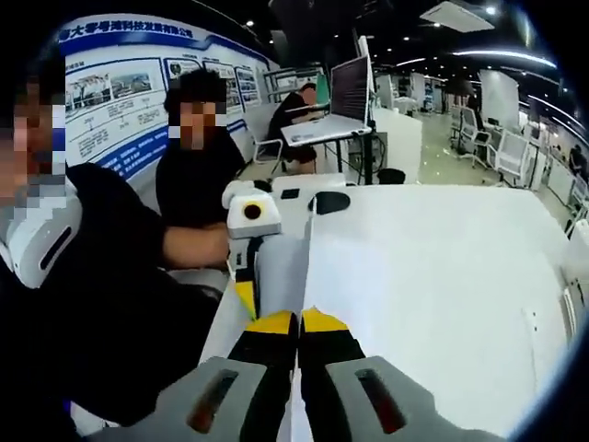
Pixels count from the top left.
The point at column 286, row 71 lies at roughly 3.764 meters from the camera.
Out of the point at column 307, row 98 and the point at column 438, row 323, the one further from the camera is the point at column 307, row 98.
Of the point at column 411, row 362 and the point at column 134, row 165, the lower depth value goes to the point at column 411, row 362.
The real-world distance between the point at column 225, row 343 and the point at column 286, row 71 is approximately 5.333 meters.
